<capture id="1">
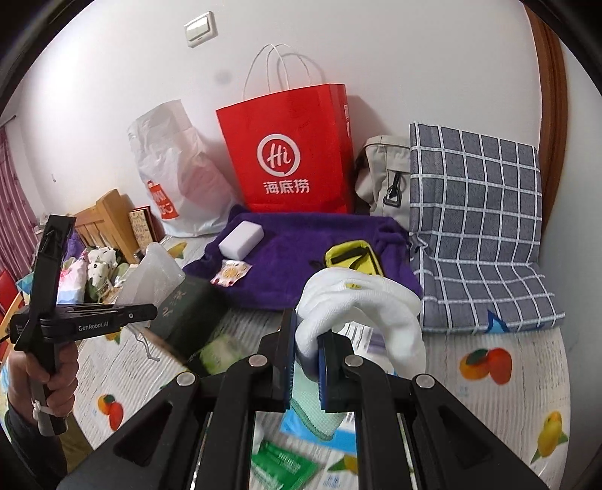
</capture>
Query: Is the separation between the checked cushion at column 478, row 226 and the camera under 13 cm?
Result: no
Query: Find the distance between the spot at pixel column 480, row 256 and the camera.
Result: roughly 30.2 cm
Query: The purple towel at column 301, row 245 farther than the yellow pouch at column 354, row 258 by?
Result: roughly 8.8 cm
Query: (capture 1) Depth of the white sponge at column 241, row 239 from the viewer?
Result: roughly 42.3 cm
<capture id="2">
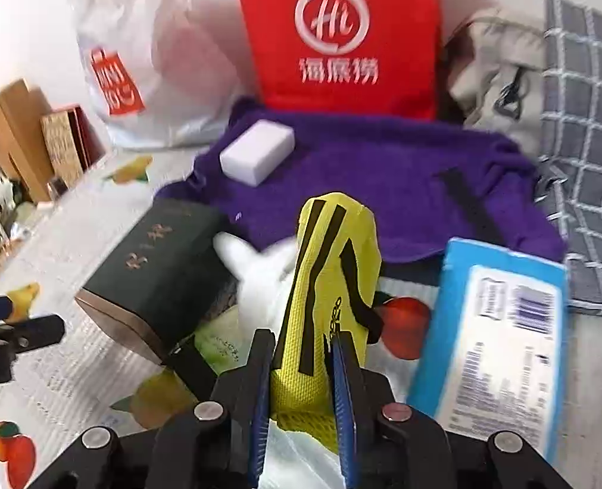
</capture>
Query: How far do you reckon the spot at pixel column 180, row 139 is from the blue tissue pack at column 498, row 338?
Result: roughly 44.5 cm
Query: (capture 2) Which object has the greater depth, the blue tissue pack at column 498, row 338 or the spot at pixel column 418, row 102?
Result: the spot at pixel column 418, row 102
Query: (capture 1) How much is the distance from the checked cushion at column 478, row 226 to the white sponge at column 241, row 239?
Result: roughly 41.5 cm
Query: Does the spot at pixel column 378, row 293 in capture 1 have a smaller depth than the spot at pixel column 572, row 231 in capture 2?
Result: yes
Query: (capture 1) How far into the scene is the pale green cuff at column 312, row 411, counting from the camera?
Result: roughly 10.8 cm
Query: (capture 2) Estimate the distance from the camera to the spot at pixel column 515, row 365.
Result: roughly 16.6 cm
